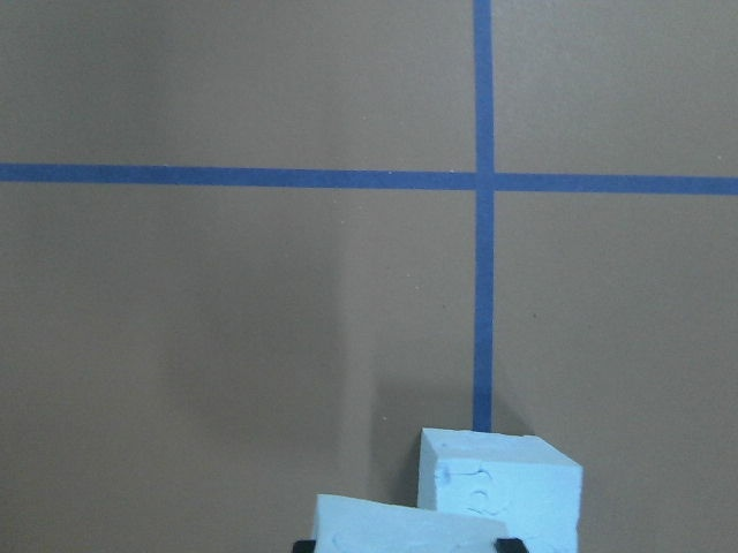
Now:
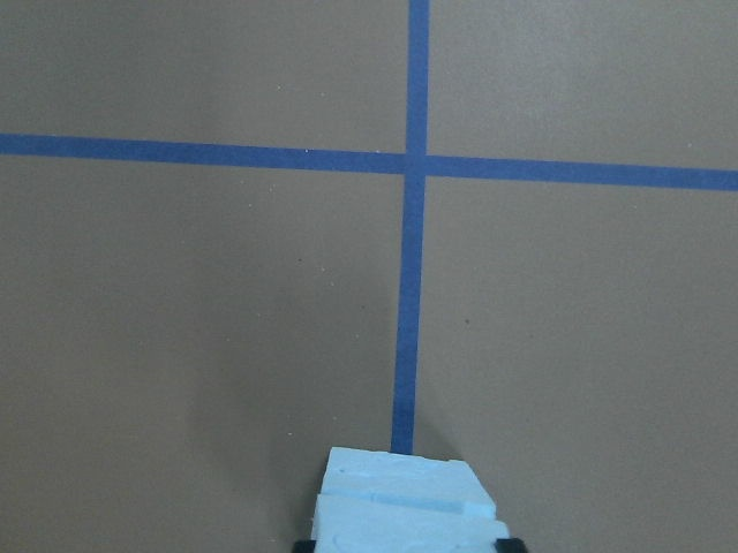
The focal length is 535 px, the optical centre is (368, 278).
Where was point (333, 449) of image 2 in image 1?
[425, 430]
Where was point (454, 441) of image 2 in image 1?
[527, 420]
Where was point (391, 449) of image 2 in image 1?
[473, 428]
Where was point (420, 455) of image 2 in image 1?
[498, 432]
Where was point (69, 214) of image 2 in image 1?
[185, 234]
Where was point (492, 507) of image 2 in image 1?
[579, 468]
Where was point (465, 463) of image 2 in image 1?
[538, 438]
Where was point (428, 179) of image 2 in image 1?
[496, 193]
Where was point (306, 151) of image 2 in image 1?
[389, 173]
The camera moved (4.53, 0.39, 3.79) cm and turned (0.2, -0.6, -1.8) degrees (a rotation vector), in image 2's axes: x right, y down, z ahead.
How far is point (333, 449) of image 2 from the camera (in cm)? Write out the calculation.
In image 1: (425, 430)
Lens distortion: small
Without the rotation = (425, 430) rotated by (-0.2, 0.6, 1.8) degrees = (426, 434)
Shift in x = 426 - 333 = 93 px
Pixels from centre = 426 - 368 = 58 px
Depth = (focal length * move right - pixels from centre * move ahead) / shift = (535 * 4.53 - 58 * 3.79) / 93 = (2423.55 - 219.82) / 93 = 2203.73 / 93 = 23.7 cm
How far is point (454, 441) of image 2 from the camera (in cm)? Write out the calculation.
In image 1: (527, 420)
Lens distortion: small
Without the rotation = (527, 420) rotated by (-0.2, 0.6, 1.8) degrees = (529, 427)
Shift in x = 529 - 454 = 75 px
Pixels from centre = 529 - 368 = 161 px
Depth = (focal length * move right - pixels from centre * move ahead) / shift = (535 * 4.53 - 161 * 3.79) / 75 = (2423.55 - 610.19) / 75 = 1813.36 / 75 = 24.2 cm
